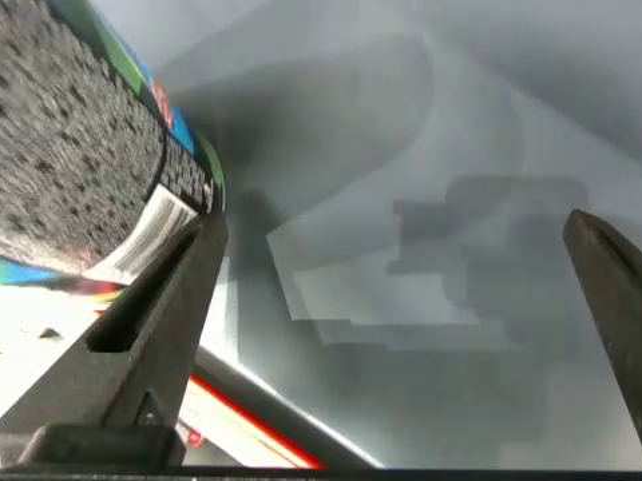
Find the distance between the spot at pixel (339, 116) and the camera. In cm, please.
16.0cm or so.
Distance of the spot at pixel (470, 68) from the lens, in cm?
Roughly 16.4cm.
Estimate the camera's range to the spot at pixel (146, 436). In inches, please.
About 2.6in.
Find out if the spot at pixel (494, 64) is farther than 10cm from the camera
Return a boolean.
True
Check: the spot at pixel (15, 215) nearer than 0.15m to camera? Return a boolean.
True
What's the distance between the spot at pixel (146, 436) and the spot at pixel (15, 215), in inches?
I get 1.9in.
